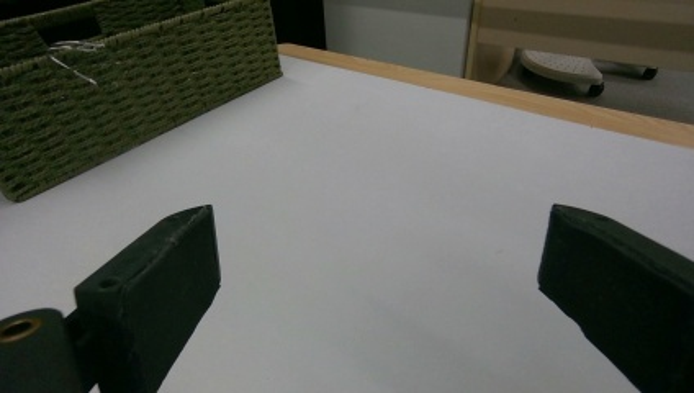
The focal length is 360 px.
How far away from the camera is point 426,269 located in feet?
0.849

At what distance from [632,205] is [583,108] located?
0.207 metres

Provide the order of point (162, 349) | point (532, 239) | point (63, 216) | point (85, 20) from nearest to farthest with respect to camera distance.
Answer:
1. point (162, 349)
2. point (532, 239)
3. point (63, 216)
4. point (85, 20)

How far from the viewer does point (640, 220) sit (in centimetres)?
27.4

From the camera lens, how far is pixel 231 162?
38.6 cm

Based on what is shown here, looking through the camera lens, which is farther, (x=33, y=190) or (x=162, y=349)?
(x=33, y=190)

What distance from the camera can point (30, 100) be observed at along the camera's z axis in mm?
343

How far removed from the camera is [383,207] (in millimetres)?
313

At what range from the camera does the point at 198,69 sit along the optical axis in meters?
0.455

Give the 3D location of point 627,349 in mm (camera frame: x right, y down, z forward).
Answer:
(57, 31, 72)

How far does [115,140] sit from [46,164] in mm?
69

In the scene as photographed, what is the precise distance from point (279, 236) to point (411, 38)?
1.478 m

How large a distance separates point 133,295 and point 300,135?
1.205 feet

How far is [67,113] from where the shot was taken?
369 millimetres

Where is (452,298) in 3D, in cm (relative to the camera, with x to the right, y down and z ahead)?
(7.1, 6.9, 23.8)

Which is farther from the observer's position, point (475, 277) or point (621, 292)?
point (475, 277)

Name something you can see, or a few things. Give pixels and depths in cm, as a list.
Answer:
- basket [148,81]: 41.4 cm

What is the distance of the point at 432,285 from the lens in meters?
0.247
